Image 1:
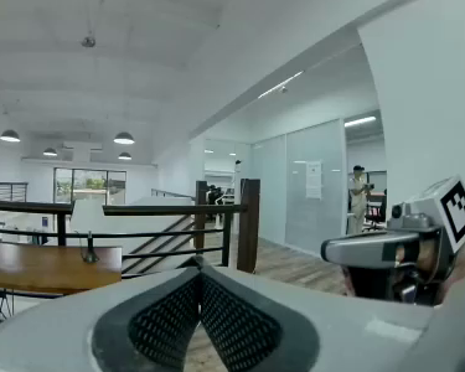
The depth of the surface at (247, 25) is 173 centimetres.
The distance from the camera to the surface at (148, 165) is 576 centimetres.
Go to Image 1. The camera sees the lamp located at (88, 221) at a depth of 84 centimetres.
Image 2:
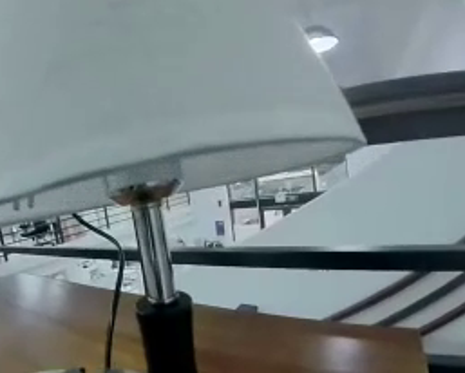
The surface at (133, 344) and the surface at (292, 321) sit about 23 centimetres from each other.
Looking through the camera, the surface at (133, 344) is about 31 centimetres away.
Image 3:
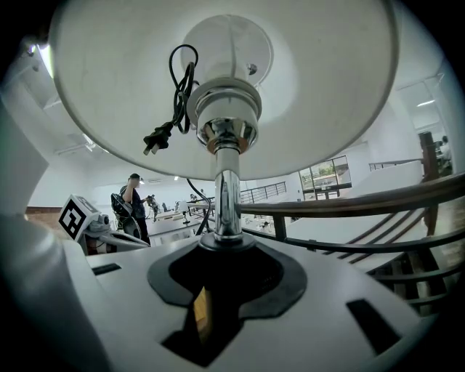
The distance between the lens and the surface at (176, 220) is 211 centimetres.
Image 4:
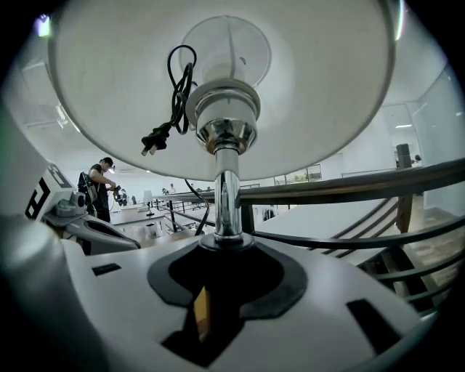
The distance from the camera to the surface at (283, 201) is 41 centimetres.
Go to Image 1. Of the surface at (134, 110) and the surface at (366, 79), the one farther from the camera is the surface at (134, 110).
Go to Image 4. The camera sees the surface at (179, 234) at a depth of 75 centimetres.
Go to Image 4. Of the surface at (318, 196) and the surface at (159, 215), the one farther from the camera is the surface at (159, 215).
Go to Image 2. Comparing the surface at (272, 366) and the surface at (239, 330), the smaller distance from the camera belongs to the surface at (272, 366).
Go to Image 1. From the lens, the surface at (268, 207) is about 436 centimetres away.
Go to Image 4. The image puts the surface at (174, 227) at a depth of 156 centimetres.
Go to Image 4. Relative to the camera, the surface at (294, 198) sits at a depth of 37 centimetres.
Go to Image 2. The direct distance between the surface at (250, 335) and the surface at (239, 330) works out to 2 centimetres.
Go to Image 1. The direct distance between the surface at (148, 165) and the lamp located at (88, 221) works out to 538 centimetres.
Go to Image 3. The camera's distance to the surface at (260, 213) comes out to 74 centimetres.
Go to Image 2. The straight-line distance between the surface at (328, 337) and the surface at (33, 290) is 65 centimetres.
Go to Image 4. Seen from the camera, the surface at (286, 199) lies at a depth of 39 centimetres.
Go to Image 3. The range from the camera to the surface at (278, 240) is 62 centimetres.
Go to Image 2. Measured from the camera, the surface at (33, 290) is 52 centimetres away.
